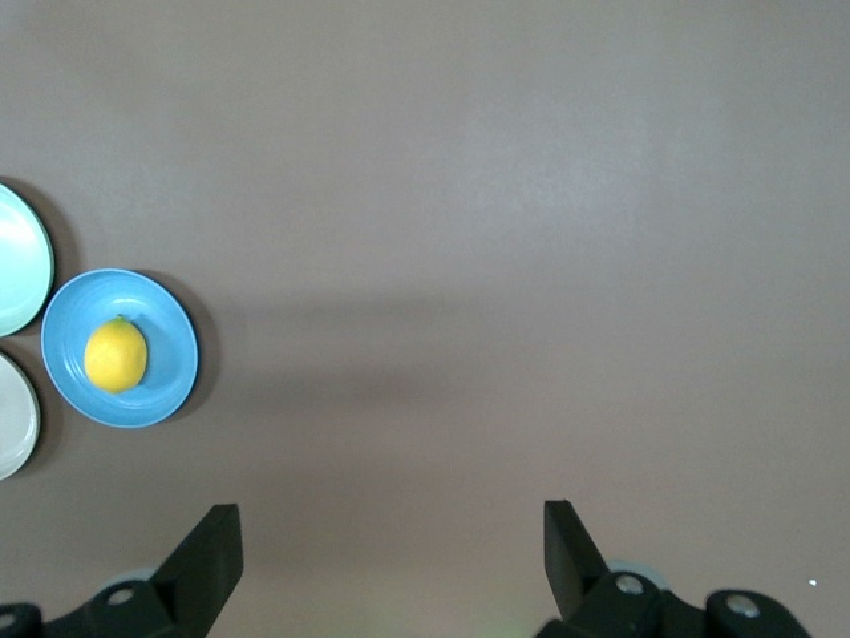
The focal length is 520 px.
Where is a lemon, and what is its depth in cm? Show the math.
Location: (116, 348)
Edge pixels: (92, 333), (139, 380)
Span in the image = sqrt((139 - 92)**2 + (380 - 333)**2) = 66 px
True span ~ 7.4 cm
Depth = focal length * true span / span in the image = 520 * 7.4 / 66 = 58.3 cm
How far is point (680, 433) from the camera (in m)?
0.611
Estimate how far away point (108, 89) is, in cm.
59.4
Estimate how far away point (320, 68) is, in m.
0.571
